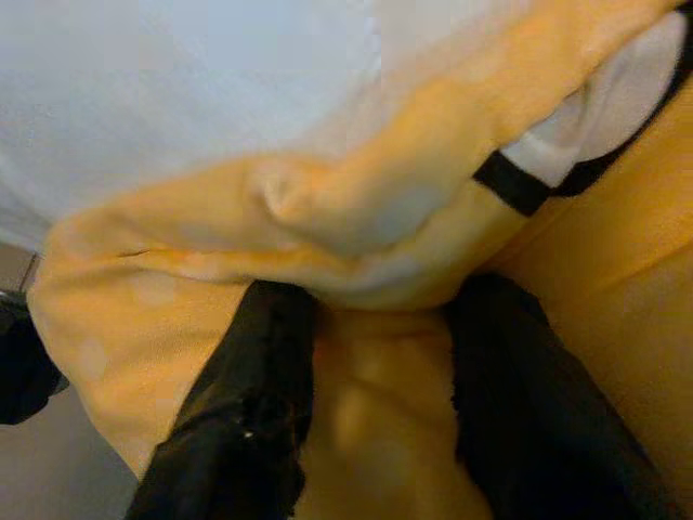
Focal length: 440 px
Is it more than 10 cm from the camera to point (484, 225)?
nope
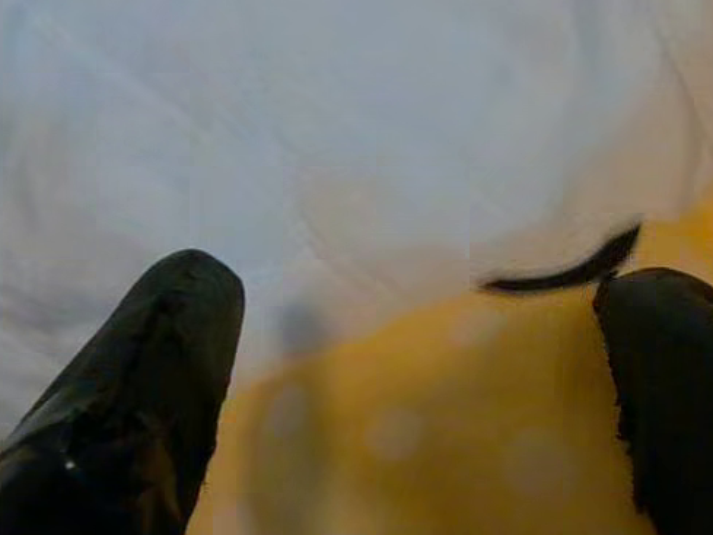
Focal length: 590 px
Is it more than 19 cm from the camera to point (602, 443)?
nope
